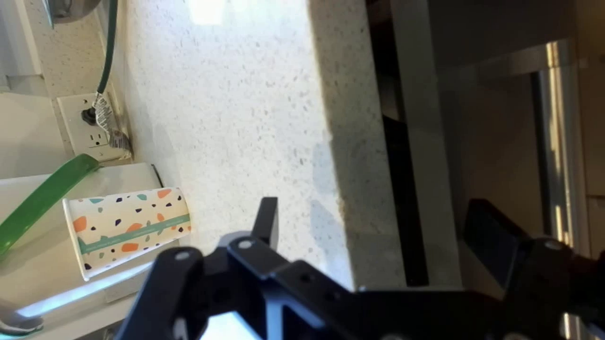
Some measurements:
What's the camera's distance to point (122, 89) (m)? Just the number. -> 0.594
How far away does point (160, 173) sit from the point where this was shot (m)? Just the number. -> 0.489
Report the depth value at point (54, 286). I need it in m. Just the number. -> 0.399
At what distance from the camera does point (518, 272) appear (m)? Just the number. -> 0.095
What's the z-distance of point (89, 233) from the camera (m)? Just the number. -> 0.339
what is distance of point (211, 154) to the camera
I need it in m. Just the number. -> 0.291
